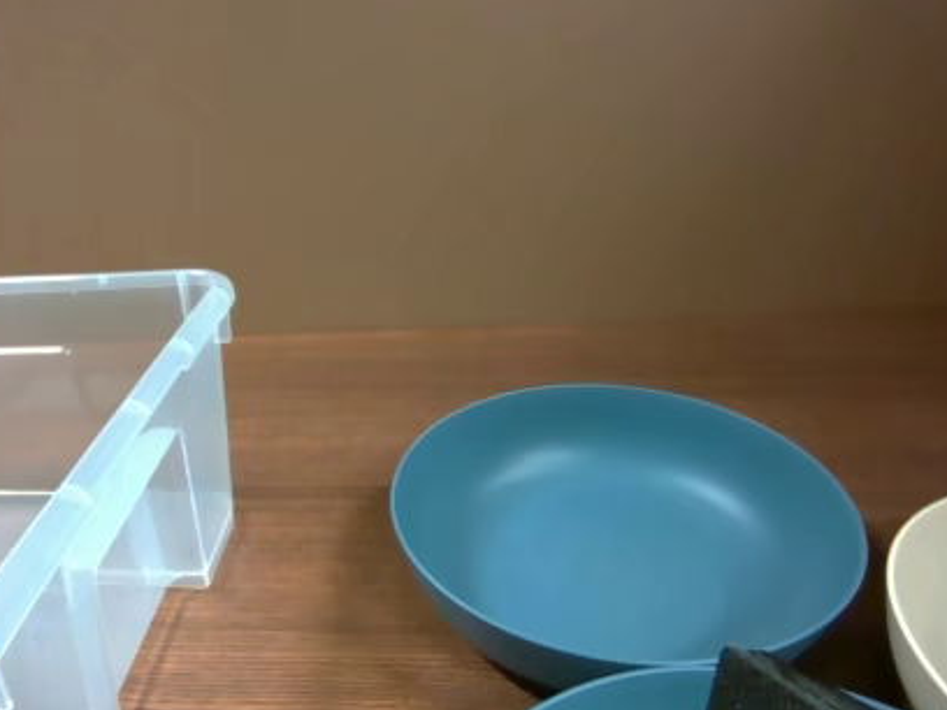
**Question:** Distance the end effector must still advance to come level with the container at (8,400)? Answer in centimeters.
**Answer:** 30.6 cm

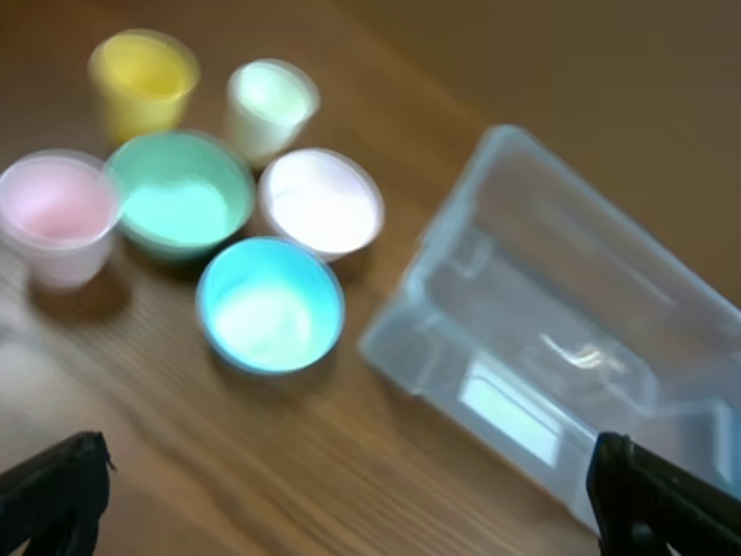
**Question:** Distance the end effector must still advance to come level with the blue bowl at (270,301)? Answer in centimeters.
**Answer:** 33.2 cm

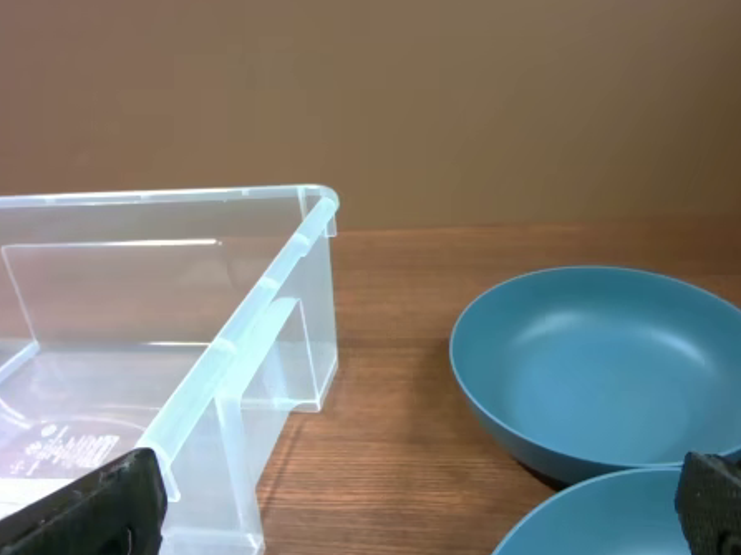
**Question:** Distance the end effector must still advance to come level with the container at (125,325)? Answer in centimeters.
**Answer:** 31.6 cm

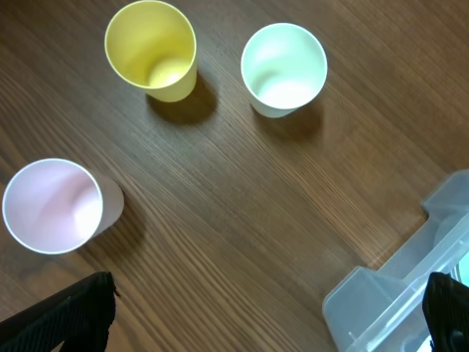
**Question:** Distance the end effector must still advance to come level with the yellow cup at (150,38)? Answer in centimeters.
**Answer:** 27.1 cm

